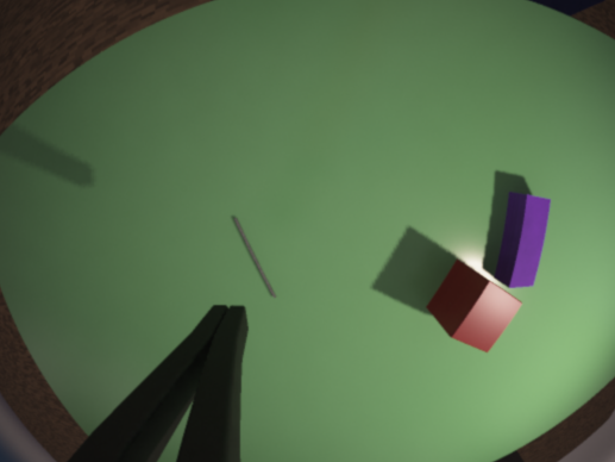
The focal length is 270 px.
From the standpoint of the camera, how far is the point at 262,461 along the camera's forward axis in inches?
10.95

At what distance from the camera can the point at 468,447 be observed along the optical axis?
28.5 cm

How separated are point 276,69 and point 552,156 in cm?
27.8

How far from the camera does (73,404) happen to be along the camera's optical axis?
0.896ft

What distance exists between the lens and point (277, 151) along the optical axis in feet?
0.633

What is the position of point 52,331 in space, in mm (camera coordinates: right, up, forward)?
(-353, -138, 237)

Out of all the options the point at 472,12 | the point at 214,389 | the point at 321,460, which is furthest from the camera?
the point at 321,460

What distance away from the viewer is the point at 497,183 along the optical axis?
197 mm

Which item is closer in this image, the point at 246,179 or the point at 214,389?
the point at 214,389

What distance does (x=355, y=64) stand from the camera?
17.8 cm

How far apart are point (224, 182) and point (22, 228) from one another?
0.984 feet

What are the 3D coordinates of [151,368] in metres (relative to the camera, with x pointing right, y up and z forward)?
(-0.175, -0.153, 0.240)

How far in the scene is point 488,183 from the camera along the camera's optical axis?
0.646 ft

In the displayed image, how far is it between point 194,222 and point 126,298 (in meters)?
0.116

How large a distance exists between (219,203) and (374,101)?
0.141 m

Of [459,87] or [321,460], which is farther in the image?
[321,460]

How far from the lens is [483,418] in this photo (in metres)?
0.267
